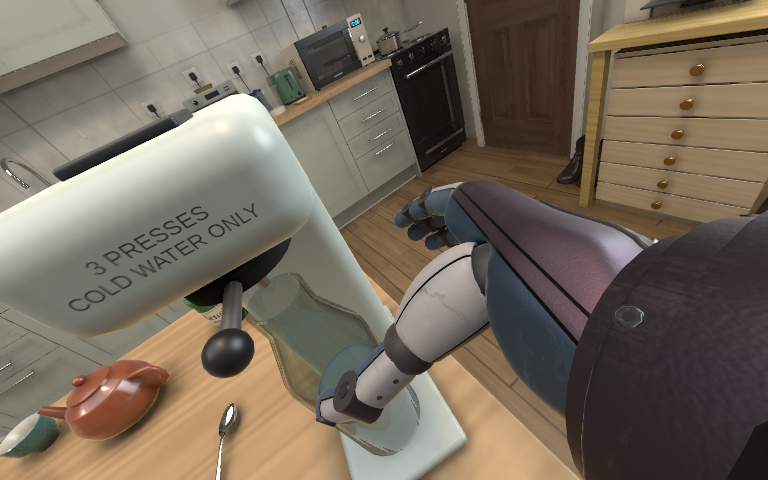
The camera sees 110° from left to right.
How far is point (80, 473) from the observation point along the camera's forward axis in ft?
1.438

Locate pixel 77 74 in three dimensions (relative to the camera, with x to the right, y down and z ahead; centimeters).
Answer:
(-171.6, -92.7, 153.5)

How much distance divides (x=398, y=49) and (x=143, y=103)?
1.684 meters

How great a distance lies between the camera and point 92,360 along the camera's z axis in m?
1.585

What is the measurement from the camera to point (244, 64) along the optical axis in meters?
1.910

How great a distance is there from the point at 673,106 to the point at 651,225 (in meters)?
0.526

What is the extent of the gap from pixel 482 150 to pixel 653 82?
4.484 feet

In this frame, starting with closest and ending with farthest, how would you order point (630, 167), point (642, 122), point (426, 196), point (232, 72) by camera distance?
point (426, 196) < point (642, 122) < point (630, 167) < point (232, 72)

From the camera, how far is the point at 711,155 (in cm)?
99.4

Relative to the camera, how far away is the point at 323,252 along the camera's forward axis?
0.865ft

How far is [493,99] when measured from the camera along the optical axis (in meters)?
2.064

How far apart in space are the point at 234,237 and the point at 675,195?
65.55 inches

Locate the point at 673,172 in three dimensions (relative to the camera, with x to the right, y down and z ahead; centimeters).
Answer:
(117.2, -27.3, 111.0)

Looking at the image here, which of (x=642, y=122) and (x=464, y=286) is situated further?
(x=642, y=122)

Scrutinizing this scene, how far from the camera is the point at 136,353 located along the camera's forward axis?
625 mm

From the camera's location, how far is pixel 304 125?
1722mm

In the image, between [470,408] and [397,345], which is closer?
[397,345]

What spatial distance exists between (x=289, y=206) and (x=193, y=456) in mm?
486

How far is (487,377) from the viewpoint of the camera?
1.033 m

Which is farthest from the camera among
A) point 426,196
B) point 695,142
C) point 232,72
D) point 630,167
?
point 232,72

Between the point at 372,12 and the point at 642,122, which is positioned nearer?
the point at 642,122

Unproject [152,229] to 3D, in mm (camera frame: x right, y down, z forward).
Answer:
(-82, -4, 97)

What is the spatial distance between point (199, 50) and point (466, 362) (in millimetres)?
2380
